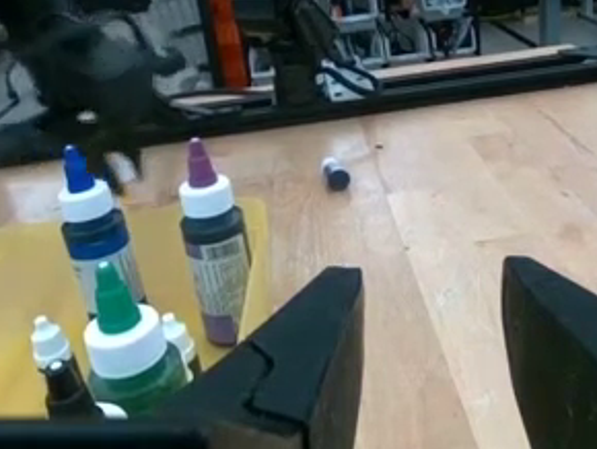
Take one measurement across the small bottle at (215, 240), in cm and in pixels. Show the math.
Actual size: about 3.3 cm
Edges: (185, 247), (245, 235)
Size in pixels = sqrt((245 - 185)^2 + (247 - 235)^2) = 61 px
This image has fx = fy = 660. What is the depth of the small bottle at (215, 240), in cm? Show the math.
Depth = focal length * actual size / size in pixels = 660 * 3.3 / 61 = 35.7 cm
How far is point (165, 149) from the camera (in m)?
0.714
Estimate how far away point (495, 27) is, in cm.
344.2
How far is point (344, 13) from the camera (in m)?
2.325
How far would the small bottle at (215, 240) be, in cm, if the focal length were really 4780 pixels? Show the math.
Depth = focal length * actual size / size in pixels = 4780 * 3.3 / 61 = 258.6 cm
